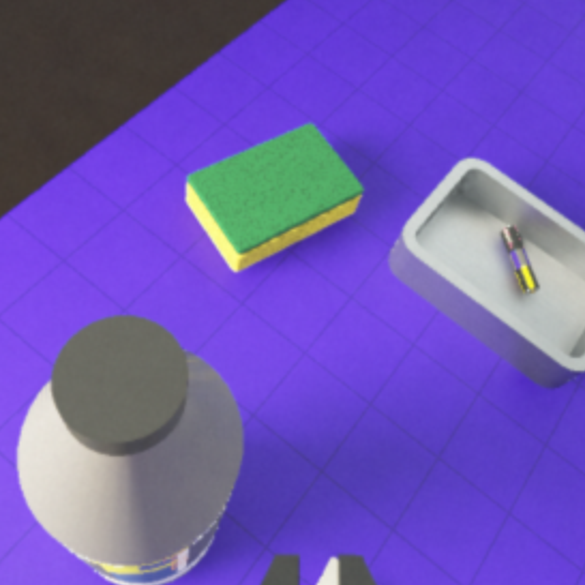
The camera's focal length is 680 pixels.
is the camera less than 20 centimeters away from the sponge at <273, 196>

No

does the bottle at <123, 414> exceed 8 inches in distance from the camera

No

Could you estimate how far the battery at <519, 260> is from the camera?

41.9 centimeters

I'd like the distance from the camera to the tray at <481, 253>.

42.8 centimeters

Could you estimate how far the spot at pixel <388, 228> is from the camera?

43.0 centimeters

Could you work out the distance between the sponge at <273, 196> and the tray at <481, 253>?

13.9 centimeters

